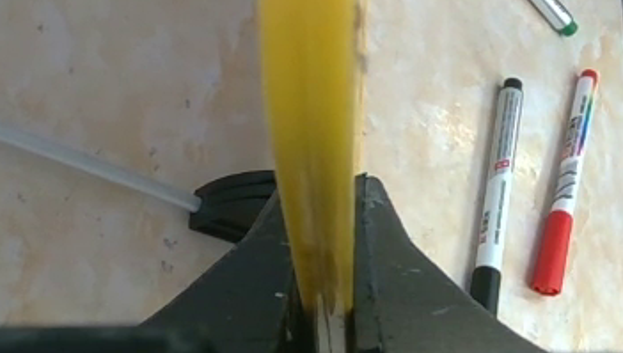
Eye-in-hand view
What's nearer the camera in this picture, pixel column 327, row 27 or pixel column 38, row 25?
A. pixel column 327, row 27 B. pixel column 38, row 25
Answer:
A
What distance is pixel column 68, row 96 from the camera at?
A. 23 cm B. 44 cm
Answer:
A
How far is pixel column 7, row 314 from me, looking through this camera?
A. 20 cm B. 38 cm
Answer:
A
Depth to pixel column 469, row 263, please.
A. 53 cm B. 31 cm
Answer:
B
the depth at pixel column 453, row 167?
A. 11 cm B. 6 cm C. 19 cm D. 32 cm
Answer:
D
